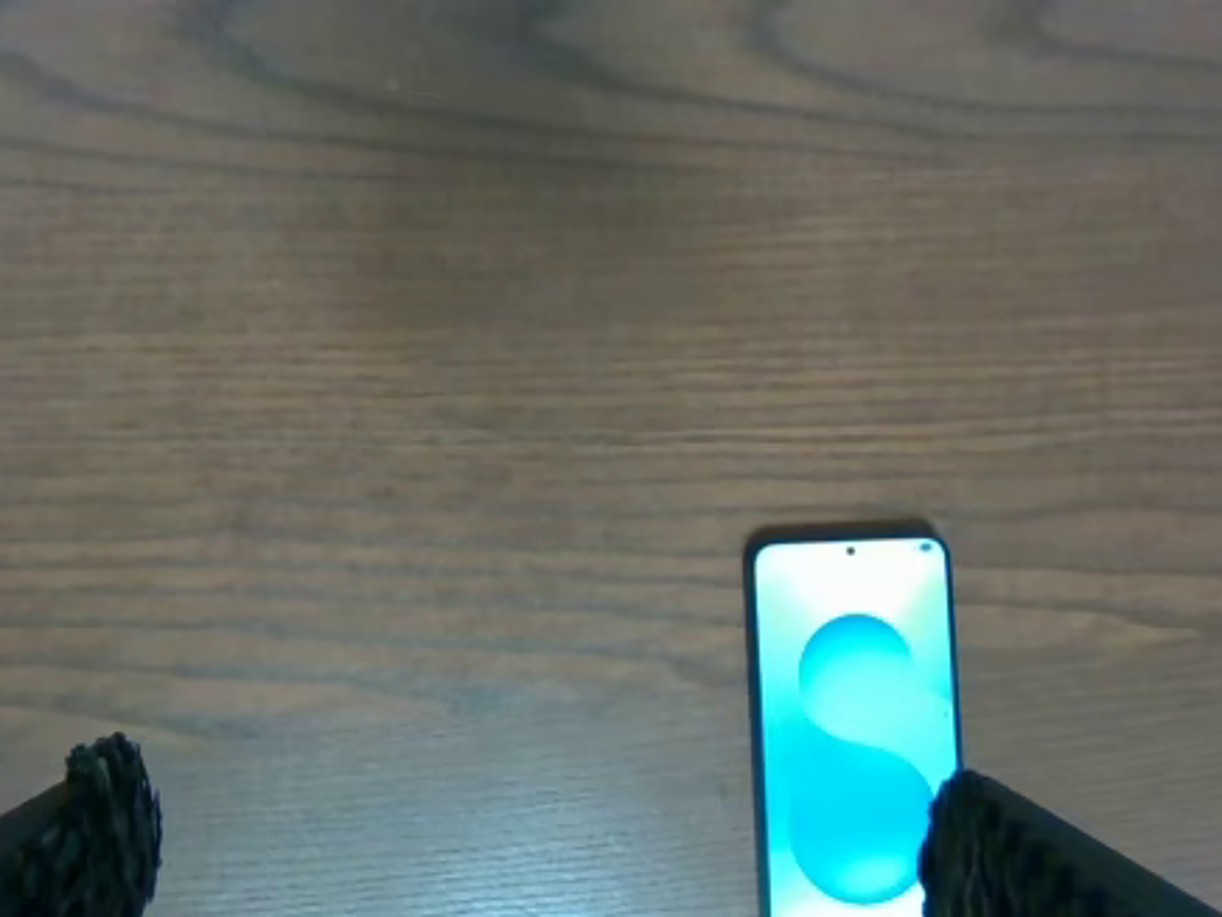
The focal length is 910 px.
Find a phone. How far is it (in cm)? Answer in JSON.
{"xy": [850, 584], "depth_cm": 32.5}
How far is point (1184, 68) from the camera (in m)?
0.365
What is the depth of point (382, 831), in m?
0.312
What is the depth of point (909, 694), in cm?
32.4
